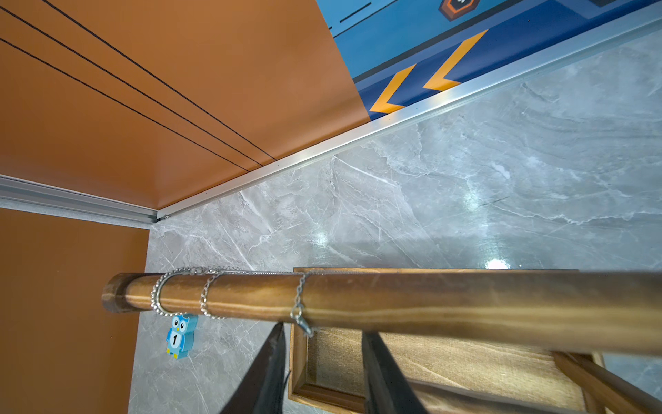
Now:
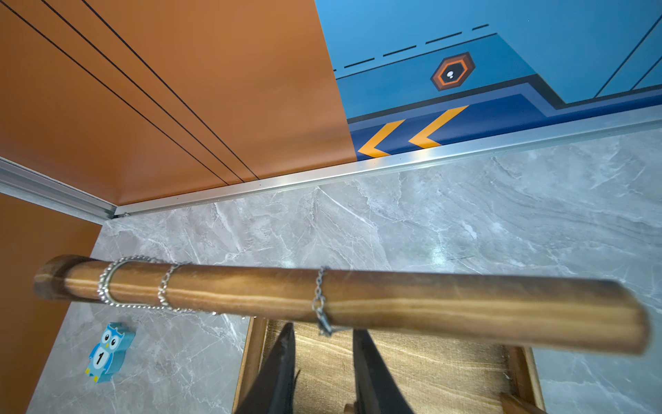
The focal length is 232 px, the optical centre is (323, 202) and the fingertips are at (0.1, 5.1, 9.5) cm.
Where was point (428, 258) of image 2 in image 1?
[458, 208]
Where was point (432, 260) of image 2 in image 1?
[462, 209]
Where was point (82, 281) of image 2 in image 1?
[139, 297]
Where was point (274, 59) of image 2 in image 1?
[266, 32]
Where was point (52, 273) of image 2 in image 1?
[114, 292]
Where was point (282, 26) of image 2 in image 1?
out of view
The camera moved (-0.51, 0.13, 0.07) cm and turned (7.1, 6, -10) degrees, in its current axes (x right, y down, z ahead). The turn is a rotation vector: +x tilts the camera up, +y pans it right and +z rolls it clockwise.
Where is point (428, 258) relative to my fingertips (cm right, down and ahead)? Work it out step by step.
Same point in image 1: (458, 208)
Lens distortion: small
Corrected for the turn = (458, 208) rotated by (-7.1, -6, 10) degrees = (424, 256)
Shift in x = 424 - 428 = -4 px, too small to triangulate
Depth ~ 30.4 cm
Right of the camera ~ 13.8 cm
Down from the camera ~ 6.9 cm
From the fingertips = (right, down, depth) - fingertips = (13.8, 6.9, 30.4) - (0.1, 5.1, 9.5) = (13.7, 1.8, 20.9) cm
Between the fingers? no
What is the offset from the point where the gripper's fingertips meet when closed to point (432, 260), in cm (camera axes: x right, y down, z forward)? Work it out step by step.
Same point in image 1: (462, 209)
Lens distortion: small
Corrected for the turn = (462, 209) rotated by (-7.1, -6, 10) degrees = (427, 258)
Shift in x = 427 - 432 = -5 px, too small to triangulate
Depth ~ 30.1 cm
Right of the camera ~ 14.1 cm
Down from the camera ~ 7.1 cm
From the fingertips = (right, down, depth) - fingertips = (14.1, 7.1, 30.1) - (0.1, 5.1, 9.5) = (14.0, 2.0, 20.6) cm
Between the fingers? no
